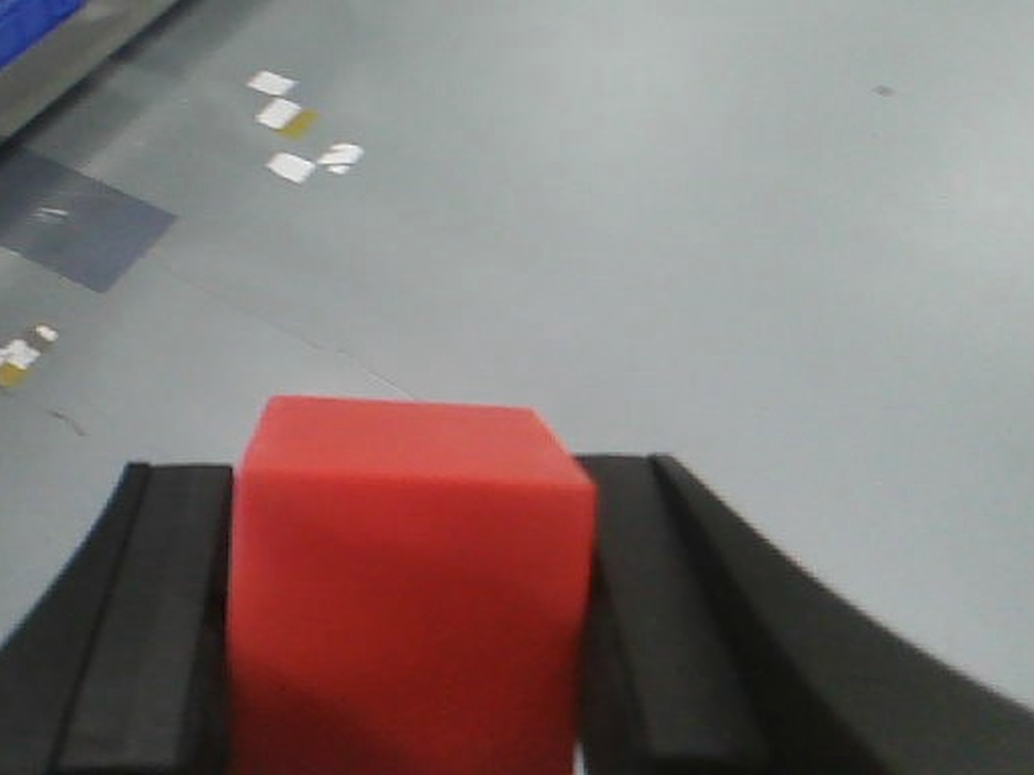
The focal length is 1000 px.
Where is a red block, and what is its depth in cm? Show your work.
Position in the image: (412, 537)
Edge pixels: (230, 584), (585, 599)
Apparent size = √((585 - 230)² + (599 - 584)²) = 355 px
True size ≈ 3.5 cm
Distance = focal length · true size / apparent size = 1000 · 3.5 / 355 = 9.9 cm
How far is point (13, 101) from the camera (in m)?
1.643
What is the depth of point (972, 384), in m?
1.309
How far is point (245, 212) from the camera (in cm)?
153.1
